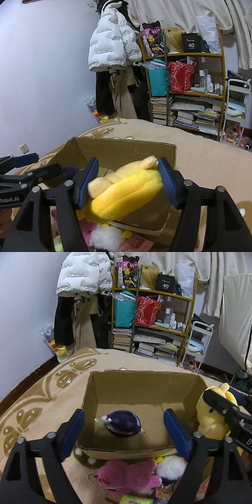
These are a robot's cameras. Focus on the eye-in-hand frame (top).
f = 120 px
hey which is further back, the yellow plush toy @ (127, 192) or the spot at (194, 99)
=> spot at (194, 99)
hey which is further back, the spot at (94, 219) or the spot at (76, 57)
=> spot at (76, 57)
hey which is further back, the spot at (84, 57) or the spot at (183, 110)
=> spot at (84, 57)
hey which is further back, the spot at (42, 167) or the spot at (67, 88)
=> spot at (67, 88)
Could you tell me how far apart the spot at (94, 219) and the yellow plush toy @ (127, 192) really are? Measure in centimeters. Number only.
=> 3.5
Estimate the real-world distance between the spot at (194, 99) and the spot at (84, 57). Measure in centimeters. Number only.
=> 121.7
